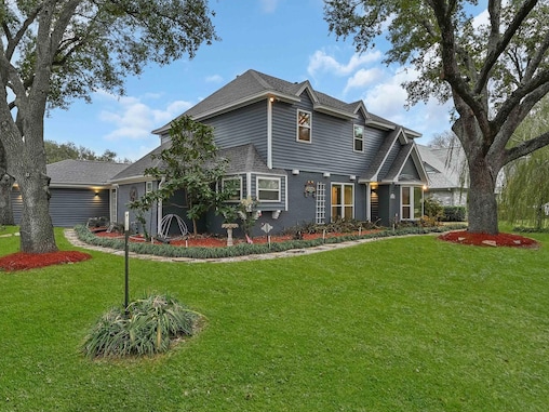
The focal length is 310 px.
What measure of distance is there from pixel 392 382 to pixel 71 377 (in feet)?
10.7

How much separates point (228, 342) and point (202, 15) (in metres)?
9.32

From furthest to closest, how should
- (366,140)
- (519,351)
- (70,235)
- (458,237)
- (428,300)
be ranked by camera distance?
(366,140) → (70,235) → (458,237) → (428,300) → (519,351)

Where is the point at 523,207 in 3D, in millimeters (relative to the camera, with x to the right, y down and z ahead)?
(11015, 47, 13873)

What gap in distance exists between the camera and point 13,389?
2851mm

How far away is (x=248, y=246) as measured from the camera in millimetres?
9367

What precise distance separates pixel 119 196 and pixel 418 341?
1549 cm

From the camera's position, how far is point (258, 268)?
7.17 meters

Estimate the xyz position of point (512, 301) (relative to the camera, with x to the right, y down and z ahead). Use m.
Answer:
(4.42, 1.77, 5.82)

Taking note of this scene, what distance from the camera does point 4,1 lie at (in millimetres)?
11396

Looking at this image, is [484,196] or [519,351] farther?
[484,196]

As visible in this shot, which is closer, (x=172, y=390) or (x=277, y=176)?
(x=172, y=390)

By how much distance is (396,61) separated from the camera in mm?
14321

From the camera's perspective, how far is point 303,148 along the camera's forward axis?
1340 centimetres

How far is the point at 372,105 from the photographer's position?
2374 centimetres

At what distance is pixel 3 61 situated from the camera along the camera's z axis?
8.17m

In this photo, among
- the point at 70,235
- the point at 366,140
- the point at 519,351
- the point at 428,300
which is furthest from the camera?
the point at 366,140

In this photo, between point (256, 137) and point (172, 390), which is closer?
point (172, 390)

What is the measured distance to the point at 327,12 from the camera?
1130cm

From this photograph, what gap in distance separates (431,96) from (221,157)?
11.5 metres

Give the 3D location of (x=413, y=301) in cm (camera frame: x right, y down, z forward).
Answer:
(247, 170, 553)

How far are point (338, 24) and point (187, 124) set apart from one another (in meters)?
6.76

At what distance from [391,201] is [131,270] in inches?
530
